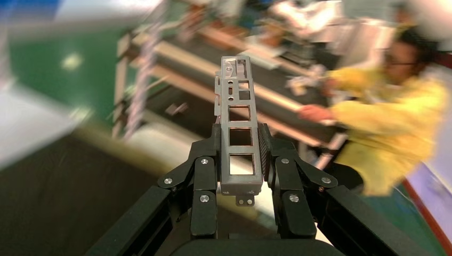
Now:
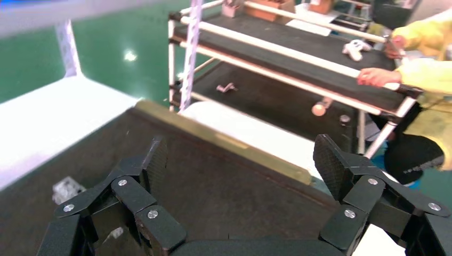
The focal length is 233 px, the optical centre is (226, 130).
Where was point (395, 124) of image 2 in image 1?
[327, 155]
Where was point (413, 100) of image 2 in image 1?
[341, 135]
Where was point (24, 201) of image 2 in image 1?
out of view
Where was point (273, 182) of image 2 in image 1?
[220, 214]
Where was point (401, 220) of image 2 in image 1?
on the gripper
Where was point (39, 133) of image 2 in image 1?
out of view
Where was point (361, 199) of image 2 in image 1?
on the gripper
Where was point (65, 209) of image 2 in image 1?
on the gripper
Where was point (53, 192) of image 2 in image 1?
out of view
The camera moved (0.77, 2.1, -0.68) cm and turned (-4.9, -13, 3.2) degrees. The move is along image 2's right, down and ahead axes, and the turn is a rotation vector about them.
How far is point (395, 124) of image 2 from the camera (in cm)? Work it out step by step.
Same point in image 1: (327, 155)
Lens distortion: small
Without the rotation = (327, 155) rotated by (4.9, 13, -3.2) degrees = (398, 129)
Parallax in y = 129 - 124 = 5 px, too small to triangulate
Estimated depth ≈ 87.0 cm
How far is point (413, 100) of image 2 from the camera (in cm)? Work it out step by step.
Same point in image 1: (341, 135)
Lens distortion: small
Without the rotation = (341, 135) rotated by (4.9, 13, -3.2) degrees = (417, 105)
Parallax in y = 105 - 100 = 5 px, too small to triangulate
Estimated depth ≈ 81.1 cm
